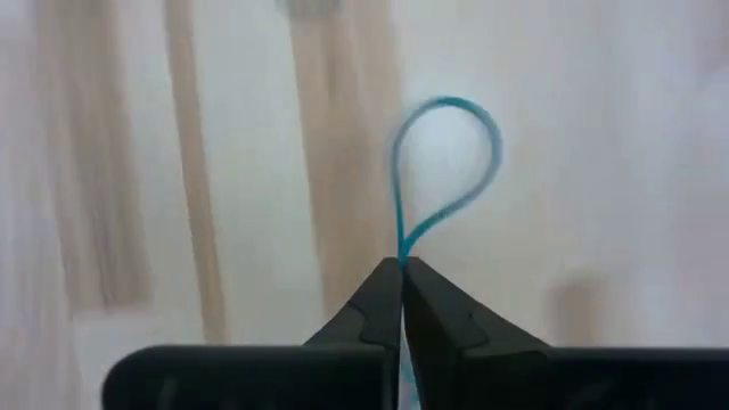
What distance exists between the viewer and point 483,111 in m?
0.141

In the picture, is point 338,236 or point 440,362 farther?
point 338,236

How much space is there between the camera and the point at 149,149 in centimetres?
12.8

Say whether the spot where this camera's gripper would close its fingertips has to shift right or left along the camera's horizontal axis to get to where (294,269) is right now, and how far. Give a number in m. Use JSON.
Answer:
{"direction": "left", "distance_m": 0.037}

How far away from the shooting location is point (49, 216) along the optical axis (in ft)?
0.412

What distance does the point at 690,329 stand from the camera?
156mm

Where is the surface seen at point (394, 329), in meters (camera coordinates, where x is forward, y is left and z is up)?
(0.065, -0.005, -0.021)

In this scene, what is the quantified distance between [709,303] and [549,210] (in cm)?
8.5

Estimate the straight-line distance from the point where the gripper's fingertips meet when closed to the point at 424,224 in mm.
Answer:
36

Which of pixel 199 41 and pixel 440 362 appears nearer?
pixel 440 362

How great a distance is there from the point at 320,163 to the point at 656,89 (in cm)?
13.9

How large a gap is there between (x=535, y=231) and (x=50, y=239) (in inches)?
6.97

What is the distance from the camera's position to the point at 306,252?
136 mm

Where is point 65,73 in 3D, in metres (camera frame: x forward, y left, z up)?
(0.124, 0.101, 0.046)

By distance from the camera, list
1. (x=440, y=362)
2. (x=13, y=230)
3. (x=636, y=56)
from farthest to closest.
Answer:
1. (x=636, y=56)
2. (x=13, y=230)
3. (x=440, y=362)

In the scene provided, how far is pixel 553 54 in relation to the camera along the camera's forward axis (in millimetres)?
143

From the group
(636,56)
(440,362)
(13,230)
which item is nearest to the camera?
(440,362)

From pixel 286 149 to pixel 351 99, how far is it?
3.0 cm

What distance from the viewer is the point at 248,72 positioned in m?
0.131

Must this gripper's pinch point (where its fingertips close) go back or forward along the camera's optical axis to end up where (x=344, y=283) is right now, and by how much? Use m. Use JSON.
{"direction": "forward", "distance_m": 0.029}

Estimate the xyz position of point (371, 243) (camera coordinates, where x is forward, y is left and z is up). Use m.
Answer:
(0.139, -0.002, -0.013)

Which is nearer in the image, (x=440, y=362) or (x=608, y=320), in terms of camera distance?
(x=440, y=362)

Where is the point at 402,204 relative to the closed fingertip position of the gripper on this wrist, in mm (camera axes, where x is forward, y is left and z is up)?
(30, -3, 20)

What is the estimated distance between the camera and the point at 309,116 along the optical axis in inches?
5.27

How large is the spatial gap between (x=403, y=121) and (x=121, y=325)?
0.411ft

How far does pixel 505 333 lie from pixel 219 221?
0.104 m

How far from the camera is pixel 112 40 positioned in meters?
0.125
